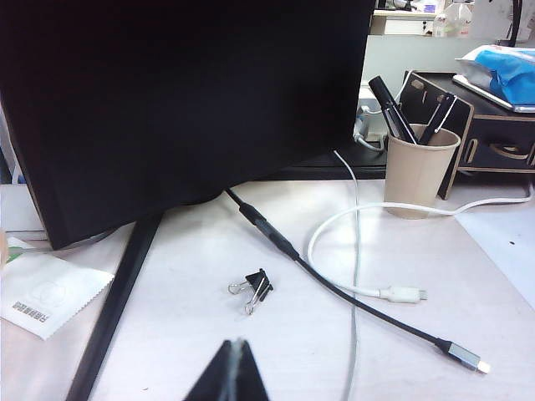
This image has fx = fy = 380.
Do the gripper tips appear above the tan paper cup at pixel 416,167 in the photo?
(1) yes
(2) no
2

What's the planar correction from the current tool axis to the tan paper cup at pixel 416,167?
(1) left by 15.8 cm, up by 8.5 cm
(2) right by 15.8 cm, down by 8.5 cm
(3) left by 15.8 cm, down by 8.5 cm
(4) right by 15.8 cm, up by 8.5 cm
2

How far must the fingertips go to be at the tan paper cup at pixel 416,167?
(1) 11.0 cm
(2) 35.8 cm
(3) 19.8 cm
2

